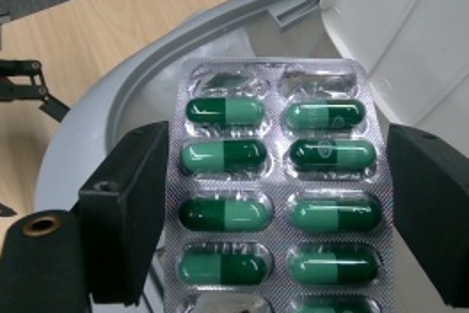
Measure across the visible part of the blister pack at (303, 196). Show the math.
Real size ≈ 5.0 cm
Endpoints: (167, 196), (391, 196)
Size in pixels = 391 - 167 = 224 px
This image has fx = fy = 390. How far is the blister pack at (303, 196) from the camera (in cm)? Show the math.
Distance from the camera = focal length * real size / size in pixels = 390 * 5.0 / 224 = 8.7 cm
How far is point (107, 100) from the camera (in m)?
0.160
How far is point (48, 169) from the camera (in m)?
0.151
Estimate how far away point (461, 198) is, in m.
0.066
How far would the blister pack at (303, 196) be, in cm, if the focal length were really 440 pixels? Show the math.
Distance from the camera = focal length * real size / size in pixels = 440 * 5.0 / 224 = 9.8 cm
